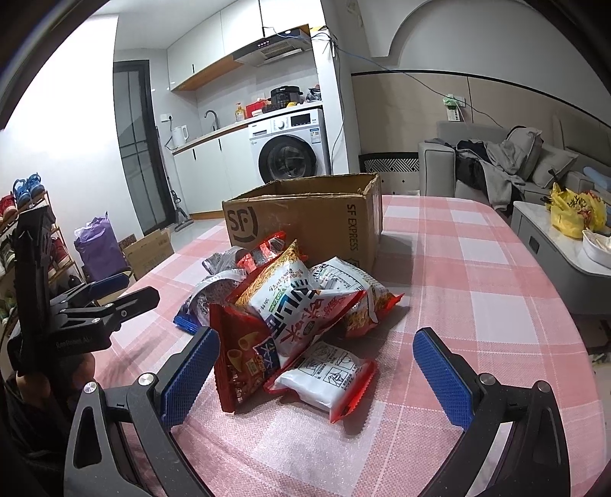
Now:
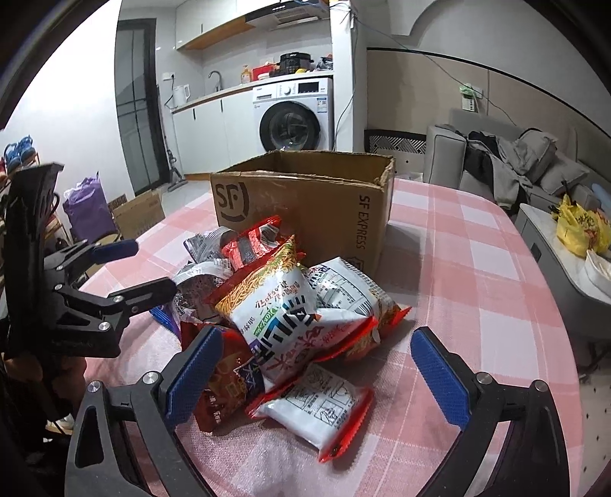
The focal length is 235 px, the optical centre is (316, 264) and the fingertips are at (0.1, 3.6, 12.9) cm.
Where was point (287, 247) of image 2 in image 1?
[291, 247]
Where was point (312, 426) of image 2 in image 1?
[322, 389]
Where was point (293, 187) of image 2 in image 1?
[293, 206]
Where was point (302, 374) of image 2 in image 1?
[310, 345]
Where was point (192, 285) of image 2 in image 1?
[214, 289]
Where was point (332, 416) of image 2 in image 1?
[339, 379]
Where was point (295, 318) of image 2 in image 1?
[300, 293]
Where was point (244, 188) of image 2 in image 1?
[253, 211]
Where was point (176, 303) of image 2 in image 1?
[201, 305]
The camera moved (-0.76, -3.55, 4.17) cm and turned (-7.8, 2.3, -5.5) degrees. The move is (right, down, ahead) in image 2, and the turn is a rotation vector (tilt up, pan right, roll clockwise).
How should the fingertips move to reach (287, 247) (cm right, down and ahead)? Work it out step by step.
Match in image 1: (291, 247)
Lens distortion: small
Without the rotation = (291, 247) rotated by (7.8, -2.3, 5.5) degrees = (284, 211)
Shift in y = 211 - 247 = -36 px
Pixels from centre = 211 - 264 = -53 px
Depth = (focal length * move down - pixels from centre * move ahead) / shift = (235 * (-3.55) - (-53) * 4.17) / (-36) = (-834.25 - (-221.01)) / (-36) = -613.24 / (-36) = 17.0 cm
Right of the camera = (x - centre x) * depth / focal length = (287 - 316) * 17.0 / 235 = -2.1 cm
Down from the camera = (y - centre y) * depth / focal length = (247 - 264) * 17.0 / 235 = -1.2 cm
Offset = (right, down, depth) - fingertips = (-2.1, -1.2, 17.0) - (0.1, 3.6, 12.9) = (-2.2, -4.8, 4.1) cm
Between the fingers? no
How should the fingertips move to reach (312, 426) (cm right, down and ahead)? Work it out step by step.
Match in image 1: (322, 389)
Lens distortion: too large to triangulate
Depth by eye ~ 12.8 cm
Right of the camera ~ -0.2 cm
Down from the camera ~ 10.6 cm
Offset = (right, down, depth) - fingertips = (-0.2, 10.6, 12.8) - (0.1, 3.6, 12.9) = (-0.3, 7.0, -0.1) cm
Between the fingers? no
